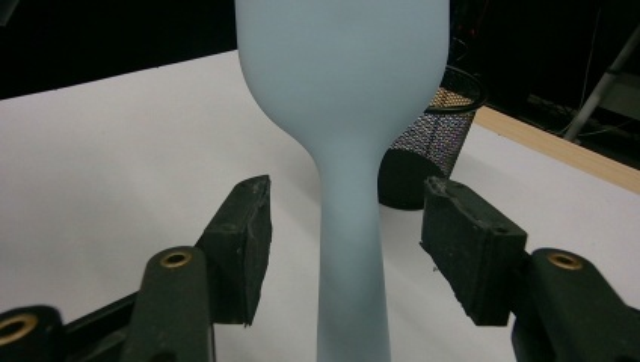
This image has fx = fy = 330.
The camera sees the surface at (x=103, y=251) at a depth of 23.4 centimetres.
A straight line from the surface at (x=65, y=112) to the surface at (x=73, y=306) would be 26.4 centimetres long.
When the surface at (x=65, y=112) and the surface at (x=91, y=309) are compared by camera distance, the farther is the surface at (x=65, y=112).
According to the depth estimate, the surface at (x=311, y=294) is 21.7 centimetres from the camera.
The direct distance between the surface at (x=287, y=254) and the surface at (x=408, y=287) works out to 8.8 centimetres.
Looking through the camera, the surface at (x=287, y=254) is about 24.0 centimetres away.
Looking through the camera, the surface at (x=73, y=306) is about 20.2 centimetres away.
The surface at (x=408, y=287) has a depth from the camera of 22.4 centimetres.
